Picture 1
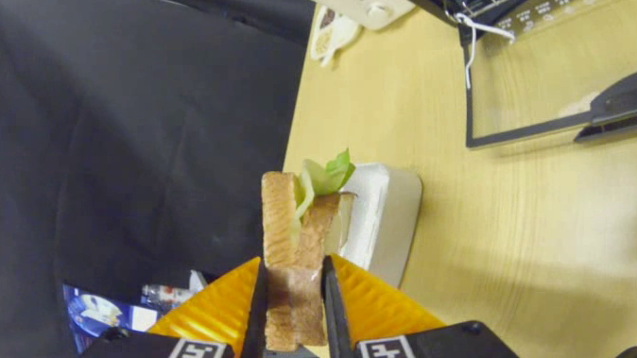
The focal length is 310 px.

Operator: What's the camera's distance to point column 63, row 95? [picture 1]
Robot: 65.8 cm
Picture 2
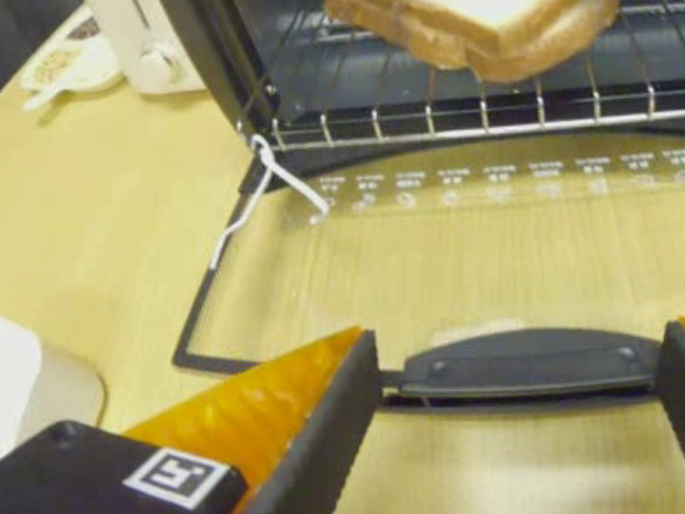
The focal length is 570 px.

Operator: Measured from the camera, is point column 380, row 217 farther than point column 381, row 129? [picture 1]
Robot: No
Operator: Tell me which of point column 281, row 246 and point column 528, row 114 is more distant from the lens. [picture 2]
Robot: Point column 281, row 246
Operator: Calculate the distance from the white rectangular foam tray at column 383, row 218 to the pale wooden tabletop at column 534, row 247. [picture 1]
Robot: 12.0 cm
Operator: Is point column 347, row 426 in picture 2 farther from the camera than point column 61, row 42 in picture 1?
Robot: No
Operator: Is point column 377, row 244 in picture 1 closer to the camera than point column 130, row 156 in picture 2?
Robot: Yes
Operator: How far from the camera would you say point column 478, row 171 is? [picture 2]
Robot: 26.6 cm
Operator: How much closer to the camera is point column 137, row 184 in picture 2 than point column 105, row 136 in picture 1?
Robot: 42.0 cm
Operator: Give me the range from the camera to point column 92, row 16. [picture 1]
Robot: 59.8 cm
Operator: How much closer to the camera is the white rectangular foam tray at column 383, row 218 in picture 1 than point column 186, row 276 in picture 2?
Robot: 5.2 cm
